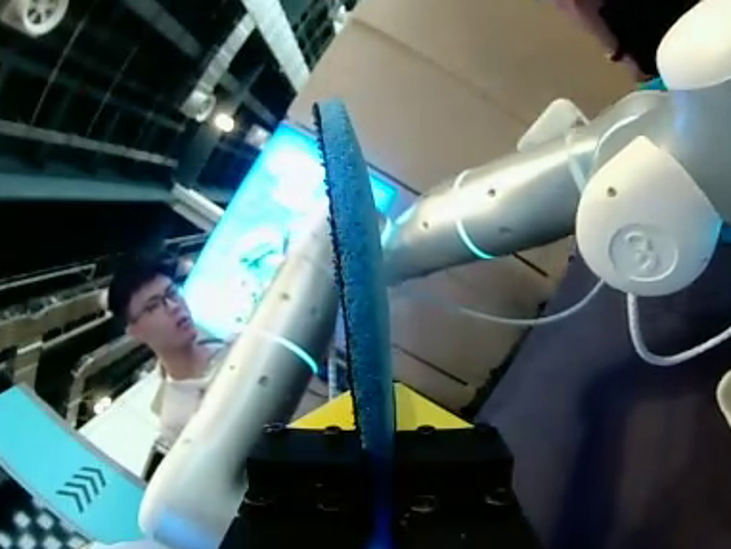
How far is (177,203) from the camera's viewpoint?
22.037 feet

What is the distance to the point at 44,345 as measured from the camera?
4.904 m

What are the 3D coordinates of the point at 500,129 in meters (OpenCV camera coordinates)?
(0.708, -0.756, 1.935)

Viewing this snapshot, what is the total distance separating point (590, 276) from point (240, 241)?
58.36 inches

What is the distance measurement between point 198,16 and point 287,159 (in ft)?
16.886

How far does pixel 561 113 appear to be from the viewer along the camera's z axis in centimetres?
160.8

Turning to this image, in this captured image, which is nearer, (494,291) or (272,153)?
(272,153)

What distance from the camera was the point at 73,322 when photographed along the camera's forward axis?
5833 mm

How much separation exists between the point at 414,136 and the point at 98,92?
16.801 ft

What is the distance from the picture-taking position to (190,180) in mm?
6813

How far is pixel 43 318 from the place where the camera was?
15.846 feet

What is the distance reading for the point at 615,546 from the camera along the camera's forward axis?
376 mm

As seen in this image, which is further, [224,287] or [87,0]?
[87,0]

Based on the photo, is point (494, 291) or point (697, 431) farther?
point (494, 291)

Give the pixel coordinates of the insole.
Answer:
[351, 249]

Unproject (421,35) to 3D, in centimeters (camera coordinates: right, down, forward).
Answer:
(29.0, -124.9, 183.6)

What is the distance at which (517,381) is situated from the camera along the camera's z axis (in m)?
0.880

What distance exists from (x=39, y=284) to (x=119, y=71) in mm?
3445
